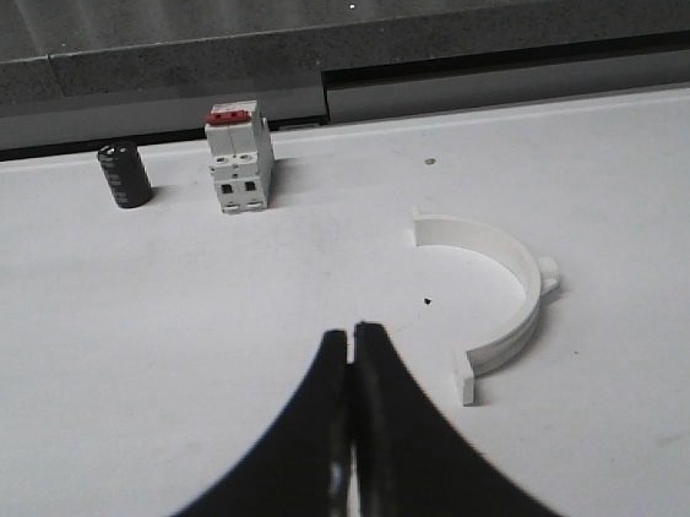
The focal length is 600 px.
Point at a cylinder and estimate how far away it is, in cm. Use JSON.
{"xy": [118, 158], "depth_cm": 46.2}
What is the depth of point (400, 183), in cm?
47.4
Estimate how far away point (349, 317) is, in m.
0.35
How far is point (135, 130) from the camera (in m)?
0.58
